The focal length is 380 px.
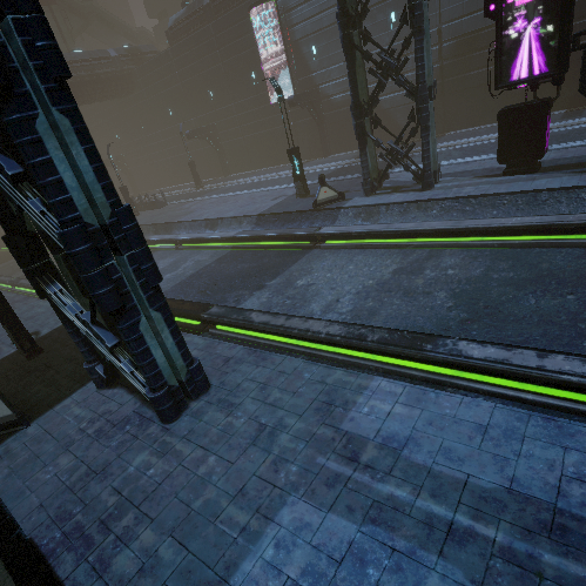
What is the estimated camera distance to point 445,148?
73.6 feet

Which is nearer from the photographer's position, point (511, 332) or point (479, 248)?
point (511, 332)

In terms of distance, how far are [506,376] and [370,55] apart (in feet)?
42.4

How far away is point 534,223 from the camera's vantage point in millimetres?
11392

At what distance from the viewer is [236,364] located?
307 inches

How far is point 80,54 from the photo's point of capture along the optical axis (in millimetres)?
36779

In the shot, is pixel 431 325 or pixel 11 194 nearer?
pixel 11 194

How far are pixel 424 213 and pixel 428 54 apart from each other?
545 centimetres

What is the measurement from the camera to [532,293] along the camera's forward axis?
9.57m

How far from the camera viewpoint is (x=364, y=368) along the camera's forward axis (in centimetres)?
835

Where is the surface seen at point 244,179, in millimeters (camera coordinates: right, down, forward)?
(-4359, -9896, 33932)

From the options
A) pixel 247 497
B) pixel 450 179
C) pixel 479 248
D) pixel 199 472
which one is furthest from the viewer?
pixel 450 179

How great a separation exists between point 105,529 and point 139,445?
4.98 ft

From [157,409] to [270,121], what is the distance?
107ft

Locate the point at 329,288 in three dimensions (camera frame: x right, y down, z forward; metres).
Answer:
(1.16, -0.11, 12.58)

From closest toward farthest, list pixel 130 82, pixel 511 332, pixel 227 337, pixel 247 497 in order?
pixel 247 497, pixel 511 332, pixel 227 337, pixel 130 82

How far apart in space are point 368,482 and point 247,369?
3562mm

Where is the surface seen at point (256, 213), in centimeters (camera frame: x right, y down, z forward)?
(-201, -418, 2043)

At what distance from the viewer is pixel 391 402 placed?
584 centimetres

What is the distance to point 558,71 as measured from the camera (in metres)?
12.9

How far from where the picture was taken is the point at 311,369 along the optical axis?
7.06 meters

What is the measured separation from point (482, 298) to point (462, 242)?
3.45 metres

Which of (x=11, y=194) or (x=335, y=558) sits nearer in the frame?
(x=335, y=558)
